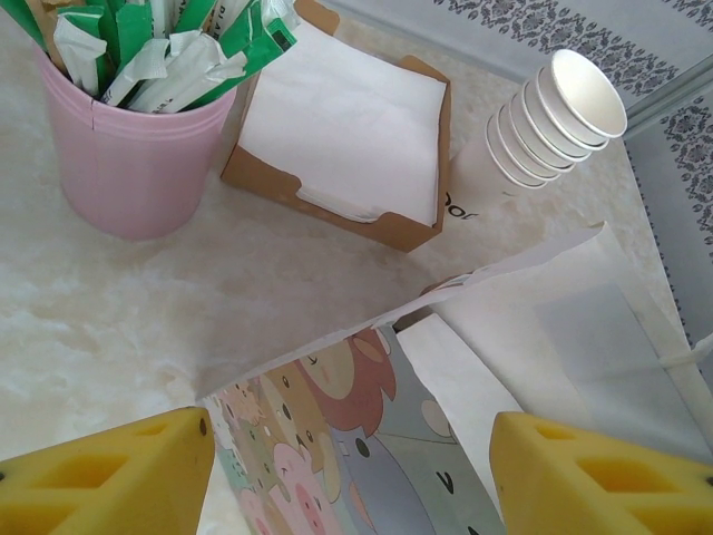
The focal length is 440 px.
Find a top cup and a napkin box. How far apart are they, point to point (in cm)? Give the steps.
Top cup: at (583, 99), depth ≈ 38.7 cm
Napkin box: at (246, 172), depth ≈ 37.3 cm
Offset across the image ≈ 30.4 cm
Depth offset = 38.7 - 37.3 = 1.4 cm
Total distance = √(offset across the image² + depth offset²) = √(30.4² + 1.4²) = 30.4 cm
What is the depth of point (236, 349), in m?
0.35
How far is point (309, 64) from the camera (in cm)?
43.8
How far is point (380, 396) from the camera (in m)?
0.14
